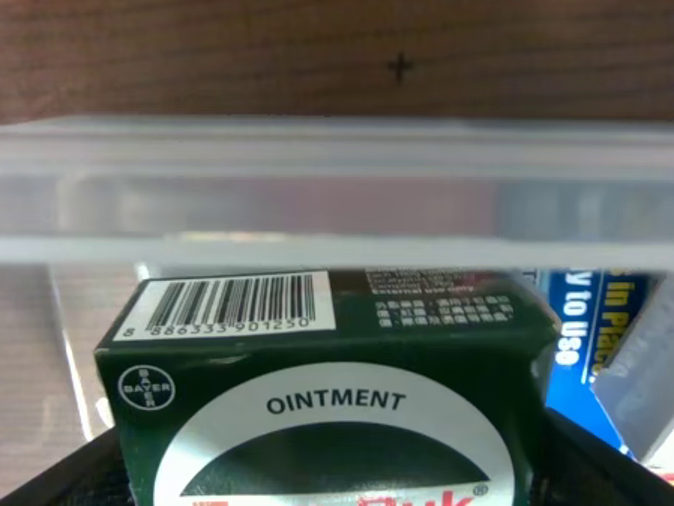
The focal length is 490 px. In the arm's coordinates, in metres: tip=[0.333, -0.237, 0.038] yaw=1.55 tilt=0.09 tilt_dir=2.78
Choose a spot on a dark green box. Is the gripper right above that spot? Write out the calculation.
Dark green box: at (324, 394)
Going straight down, the gripper lands at: (329, 434)
Gap right in the picture ≈ 0.000 m
Gap up in the picture ≈ 0.024 m
Picture right, in the arm's axes = (cos(yaw), sin(yaw)) = (cos(1.55), sin(1.55)) = (0.021, 1.000)
Picture up, in the arm's axes = (-sin(yaw), cos(yaw)) = (-1.000, 0.021)
Move = gap right × picture right + gap up × picture up = 0.000 × (0.021, 1.000) + 0.024 × (-1.000, 0.021) = (-0.024, 0.001) m
Target = tip + move = (0.333, -0.237) + (-0.024, 0.001) = (0.309, -0.236) m
Length of the move = √((-0.024)² + 0.001²) = 0.024 m
Lined up (within 0.02 m)? 0.024 ≥ 0.02, so no
